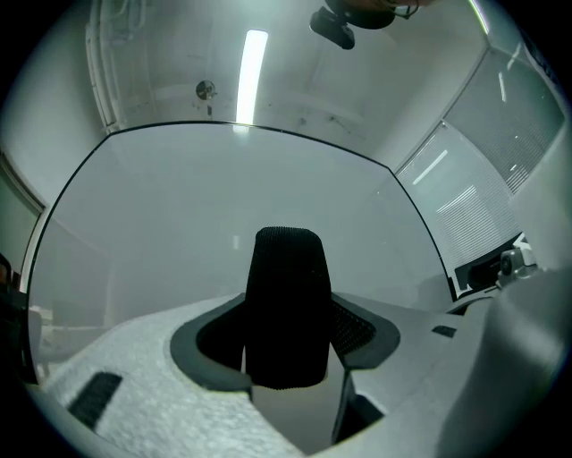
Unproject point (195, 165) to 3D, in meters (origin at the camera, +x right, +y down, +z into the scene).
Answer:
(-0.169, -0.118, 0.209)

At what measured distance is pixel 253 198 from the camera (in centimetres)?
20.8

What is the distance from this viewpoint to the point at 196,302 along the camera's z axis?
118 millimetres

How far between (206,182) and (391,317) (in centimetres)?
38.2

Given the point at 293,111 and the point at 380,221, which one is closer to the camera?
the point at 380,221

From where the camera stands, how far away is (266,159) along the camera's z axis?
10.64 inches

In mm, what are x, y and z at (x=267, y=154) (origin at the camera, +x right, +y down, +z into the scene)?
(-42, -168, 281)

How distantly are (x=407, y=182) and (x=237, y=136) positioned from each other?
1904 millimetres

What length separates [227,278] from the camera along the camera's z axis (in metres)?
0.141

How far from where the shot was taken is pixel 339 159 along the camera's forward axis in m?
0.380

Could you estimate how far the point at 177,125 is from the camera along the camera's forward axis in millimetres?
262

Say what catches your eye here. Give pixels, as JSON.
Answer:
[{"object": "eraser", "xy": [286, 304]}]

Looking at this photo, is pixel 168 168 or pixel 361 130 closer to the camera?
pixel 168 168

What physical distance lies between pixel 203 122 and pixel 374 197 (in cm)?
53.4

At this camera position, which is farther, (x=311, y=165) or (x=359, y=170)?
(x=359, y=170)

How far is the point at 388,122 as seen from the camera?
4.282 feet

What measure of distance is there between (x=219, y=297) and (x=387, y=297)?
0.258m

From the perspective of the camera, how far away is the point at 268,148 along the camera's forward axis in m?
0.296
